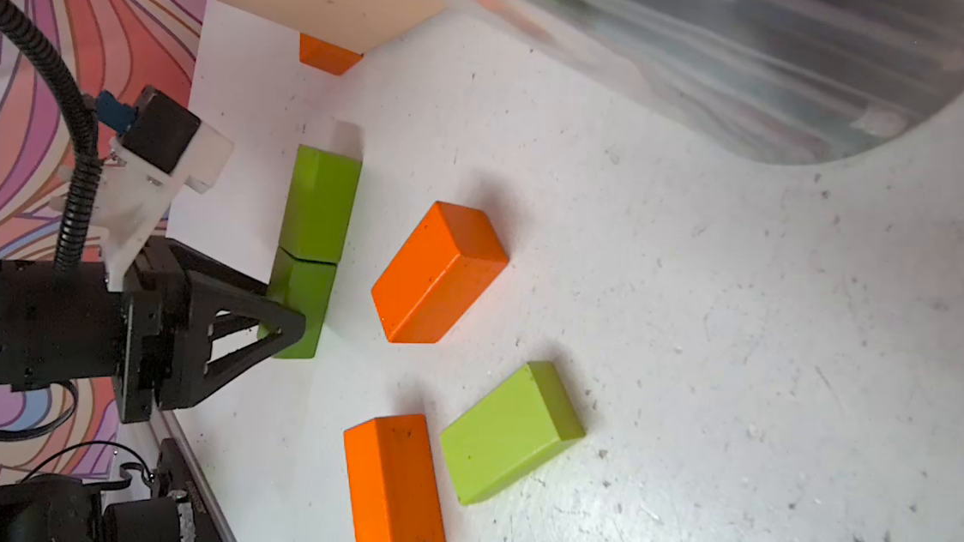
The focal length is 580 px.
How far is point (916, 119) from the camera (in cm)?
14.3
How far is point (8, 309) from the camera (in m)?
0.261
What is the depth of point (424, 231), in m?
0.250
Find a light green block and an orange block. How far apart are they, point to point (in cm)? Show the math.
Light green block: pixel (523, 423), depth: about 21.7 cm
Orange block: pixel (448, 261), depth: about 23.6 cm
Difference across the image: about 6.3 cm
Depth difference = 23.6 - 21.7 = 1.9 cm
Straight-line distance = sqrt(difference across the image^2 + depth difference^2) = sqrt(6.3^2 + 1.9^2) = 6.6 cm
